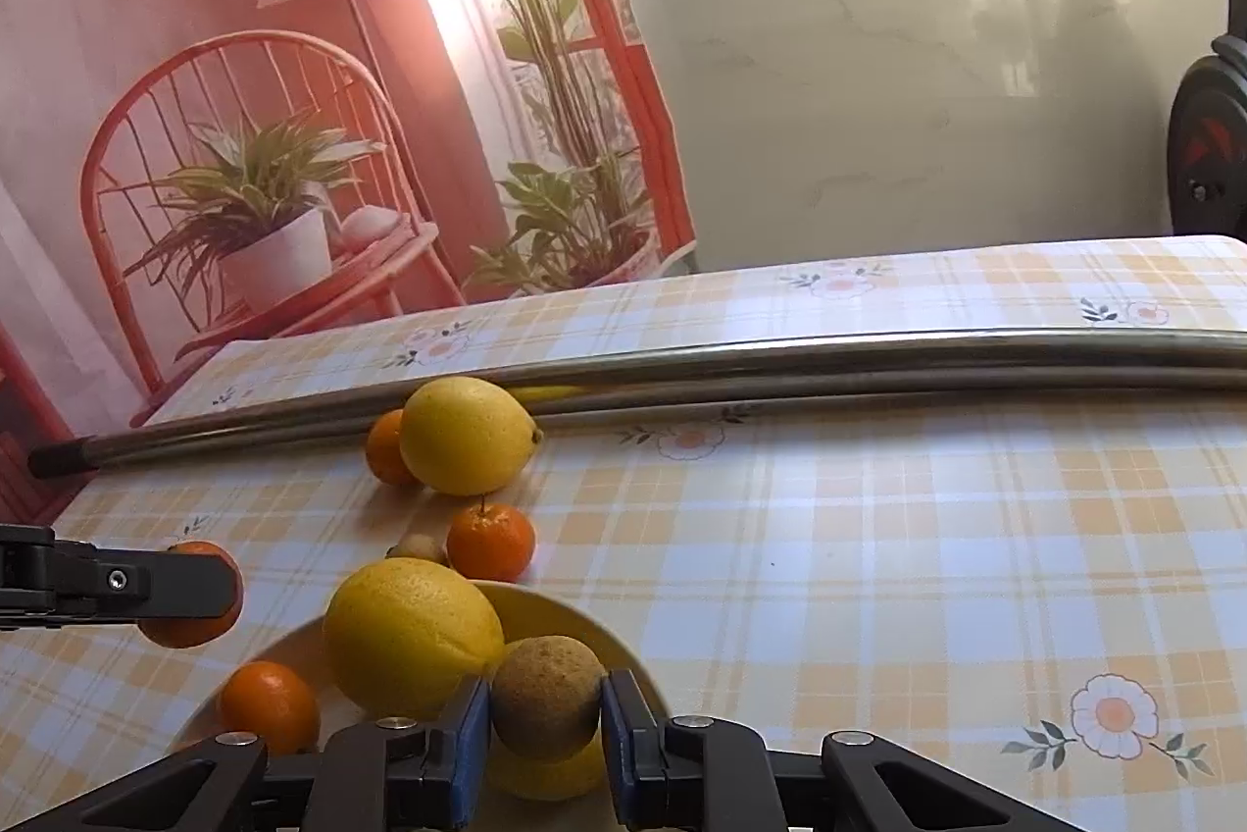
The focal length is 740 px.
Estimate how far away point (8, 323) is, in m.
0.599
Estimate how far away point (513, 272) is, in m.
1.019
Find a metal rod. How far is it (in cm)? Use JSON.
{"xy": [1011, 356], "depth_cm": 26.6}
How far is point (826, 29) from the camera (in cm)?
100.3
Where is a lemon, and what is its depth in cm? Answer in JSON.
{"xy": [407, 627], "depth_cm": 22.1}
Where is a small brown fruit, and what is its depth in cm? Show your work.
Pixel: (548, 680)
Opposite edges: (536, 760), (553, 636)
Size in the image = √((553 − 536)² + (760 − 636)²) = 125 px
Physical size ≈ 2.4 cm
Distance = focal length × physical size / size in the image = 740 × 2.4 / 125 = 14.2 cm
